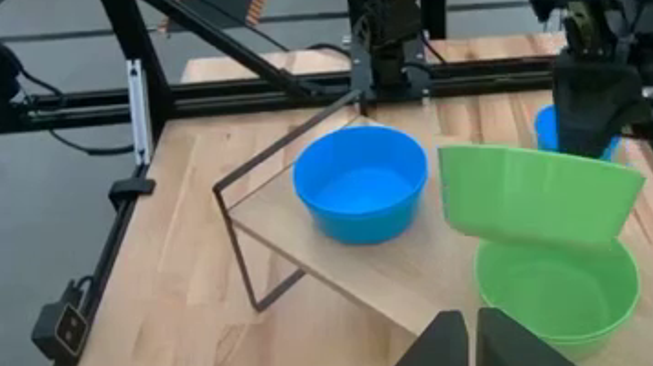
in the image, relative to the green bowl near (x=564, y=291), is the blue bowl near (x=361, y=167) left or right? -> left
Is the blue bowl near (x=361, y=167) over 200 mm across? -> No.
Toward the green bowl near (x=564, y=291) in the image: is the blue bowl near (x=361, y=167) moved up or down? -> down
